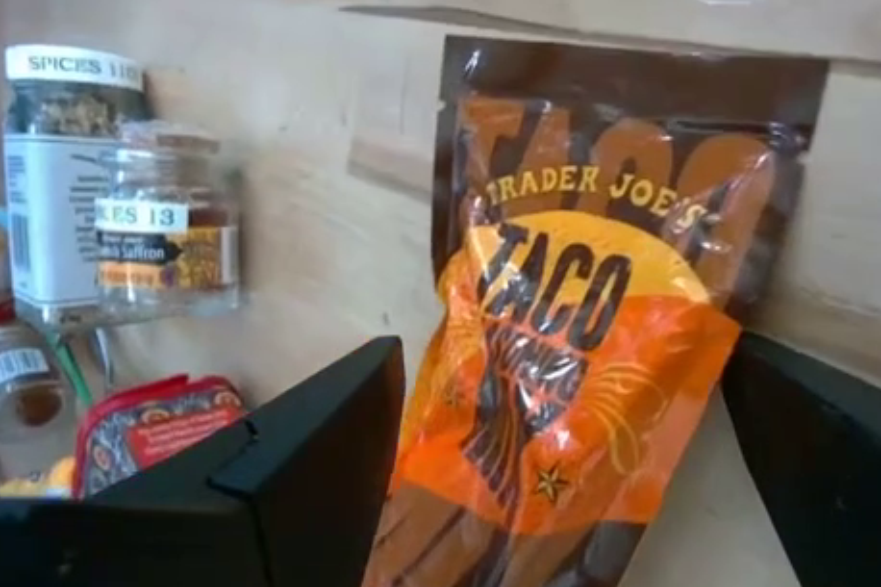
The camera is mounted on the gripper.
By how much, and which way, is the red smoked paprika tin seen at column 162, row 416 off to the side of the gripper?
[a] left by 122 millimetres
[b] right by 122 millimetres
[a] left by 122 millimetres
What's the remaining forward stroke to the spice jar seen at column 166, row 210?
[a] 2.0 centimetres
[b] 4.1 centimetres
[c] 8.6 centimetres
[c] 8.6 centimetres
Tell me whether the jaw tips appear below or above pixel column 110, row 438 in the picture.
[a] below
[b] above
[b] above
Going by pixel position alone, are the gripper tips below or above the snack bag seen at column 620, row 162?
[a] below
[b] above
[a] below
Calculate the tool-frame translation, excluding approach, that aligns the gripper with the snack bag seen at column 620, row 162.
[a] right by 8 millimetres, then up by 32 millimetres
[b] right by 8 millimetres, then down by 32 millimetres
[a] right by 8 millimetres, then up by 32 millimetres
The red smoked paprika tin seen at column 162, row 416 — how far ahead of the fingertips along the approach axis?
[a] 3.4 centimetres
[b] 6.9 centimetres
[b] 6.9 centimetres
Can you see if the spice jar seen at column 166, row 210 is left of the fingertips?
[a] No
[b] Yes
[b] Yes
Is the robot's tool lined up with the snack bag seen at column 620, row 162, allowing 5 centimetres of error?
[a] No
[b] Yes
[b] Yes
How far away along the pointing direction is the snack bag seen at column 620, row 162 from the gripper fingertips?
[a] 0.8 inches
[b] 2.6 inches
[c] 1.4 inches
[a] 0.8 inches
